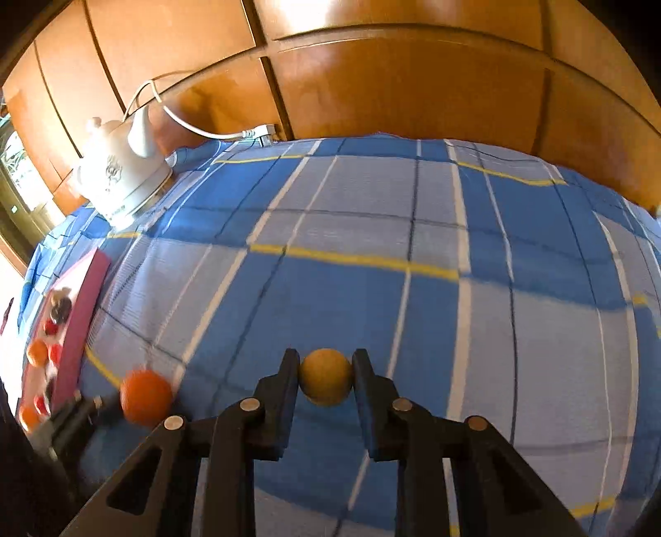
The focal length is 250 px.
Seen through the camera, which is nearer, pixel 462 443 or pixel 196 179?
pixel 462 443

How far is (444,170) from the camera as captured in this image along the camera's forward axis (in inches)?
8.79

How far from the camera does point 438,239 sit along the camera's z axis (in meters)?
0.176

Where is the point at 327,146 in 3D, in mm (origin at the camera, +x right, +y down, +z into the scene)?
(3, -181, 289)

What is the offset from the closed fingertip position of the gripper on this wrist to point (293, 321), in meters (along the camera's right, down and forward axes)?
(-0.021, -0.015, 0.031)

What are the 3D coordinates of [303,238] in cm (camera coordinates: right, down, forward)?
(-1.7, -4.0, 20.1)

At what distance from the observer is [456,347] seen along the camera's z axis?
13.0 cm

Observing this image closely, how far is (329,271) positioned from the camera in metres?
0.178

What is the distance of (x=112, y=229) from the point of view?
0.325 meters

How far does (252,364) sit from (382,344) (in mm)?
80

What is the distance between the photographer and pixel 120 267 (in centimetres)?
23.2

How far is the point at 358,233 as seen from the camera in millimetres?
193

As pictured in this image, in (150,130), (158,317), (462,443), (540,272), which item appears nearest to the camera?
(462,443)

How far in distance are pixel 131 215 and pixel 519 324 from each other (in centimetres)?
48.1

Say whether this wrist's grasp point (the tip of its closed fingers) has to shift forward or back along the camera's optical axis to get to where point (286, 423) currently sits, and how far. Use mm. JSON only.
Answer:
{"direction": "back", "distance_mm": 53}

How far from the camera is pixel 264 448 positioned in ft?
0.204

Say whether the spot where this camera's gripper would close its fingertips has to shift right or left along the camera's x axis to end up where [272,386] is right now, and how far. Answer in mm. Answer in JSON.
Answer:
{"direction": "left", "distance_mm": 21}

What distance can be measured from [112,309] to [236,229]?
0.161 metres

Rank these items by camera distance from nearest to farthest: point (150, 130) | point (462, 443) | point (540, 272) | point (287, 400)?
point (462, 443), point (287, 400), point (540, 272), point (150, 130)

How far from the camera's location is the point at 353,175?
0.791ft

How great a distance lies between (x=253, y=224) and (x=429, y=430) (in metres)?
0.214

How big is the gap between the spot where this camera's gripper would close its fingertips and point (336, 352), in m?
0.021

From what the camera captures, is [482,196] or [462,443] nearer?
[462,443]

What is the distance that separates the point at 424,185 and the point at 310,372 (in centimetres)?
20.1

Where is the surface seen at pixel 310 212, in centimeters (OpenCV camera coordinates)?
(-1.3, -6.7, 21.9)

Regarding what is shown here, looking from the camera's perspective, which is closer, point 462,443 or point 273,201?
point 462,443

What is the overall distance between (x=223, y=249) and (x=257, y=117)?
0.889 ft
